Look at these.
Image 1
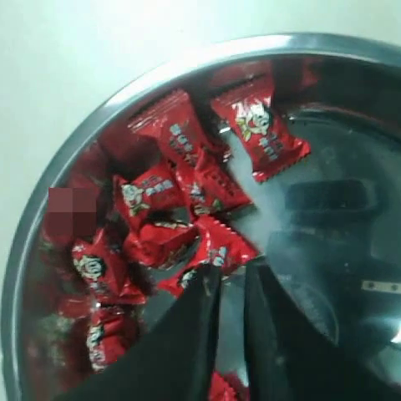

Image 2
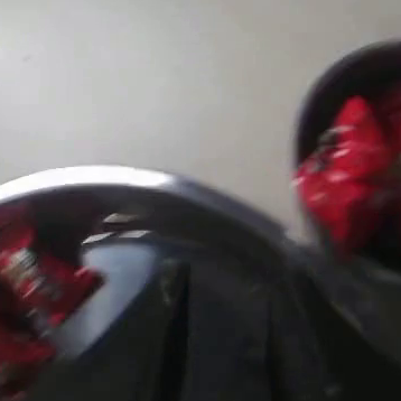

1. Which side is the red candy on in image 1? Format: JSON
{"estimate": "right"}
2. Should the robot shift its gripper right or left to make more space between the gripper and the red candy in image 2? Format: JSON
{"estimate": "right"}
